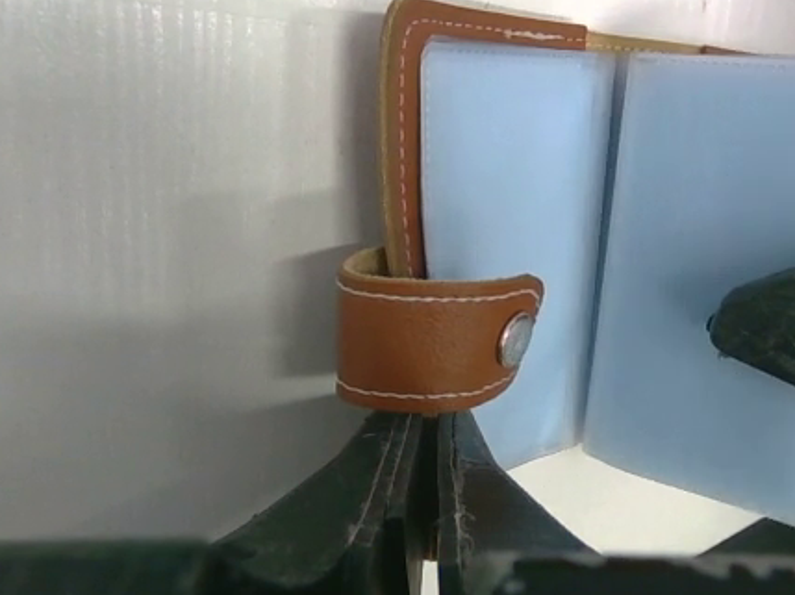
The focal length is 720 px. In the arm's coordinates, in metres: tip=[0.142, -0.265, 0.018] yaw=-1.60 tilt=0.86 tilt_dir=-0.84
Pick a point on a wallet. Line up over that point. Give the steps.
Wallet: at (584, 184)
Where the gripper would land: (390, 388)
Offset right in the picture ≈ 0.045 m
Offset up in the picture ≈ 0.041 m
Picture right, in the arm's axes = (cos(yaw), sin(yaw)) = (cos(-1.60), sin(-1.60)) = (-0.029, -1.000)
Picture up, in the arm's axes = (-sin(yaw), cos(yaw)) = (1.000, -0.029)
Move = offset right × picture right + offset up × picture up = 0.045 × (-0.029, -1.000) + 0.041 × (1.000, -0.029) = (0.040, -0.046) m
New position = tip + move = (0.142, -0.265) + (0.040, -0.046) = (0.182, -0.311) m
Distance to move = √(0.040² + (-0.046)²) = 0.061 m
Already lined up (within 0.02 m)? 0.061 ≥ 0.02, so no
